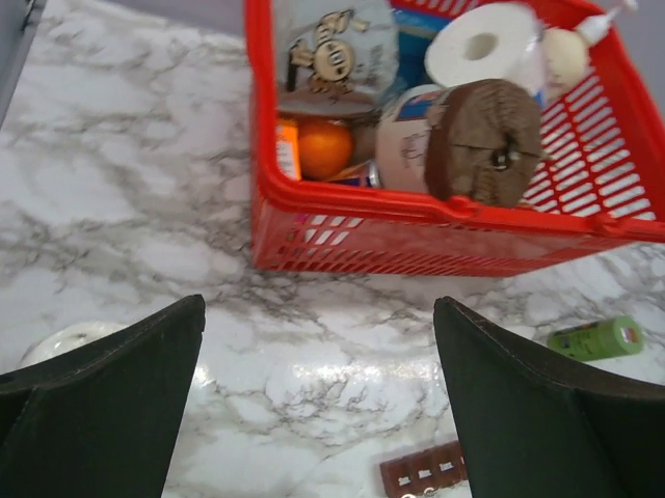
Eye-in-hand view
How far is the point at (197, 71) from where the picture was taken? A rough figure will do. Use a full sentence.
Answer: In this image, the depth of the point at (197, 71) is roughly 22 in.
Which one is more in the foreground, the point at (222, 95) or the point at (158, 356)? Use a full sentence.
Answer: Of the two, the point at (222, 95) and the point at (158, 356), the one nearest the camera is the point at (158, 356).
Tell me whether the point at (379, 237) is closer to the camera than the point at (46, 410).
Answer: No.
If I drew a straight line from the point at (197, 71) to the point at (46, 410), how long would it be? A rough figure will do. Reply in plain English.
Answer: Straight-line distance, the point at (197, 71) to the point at (46, 410): 23 in.
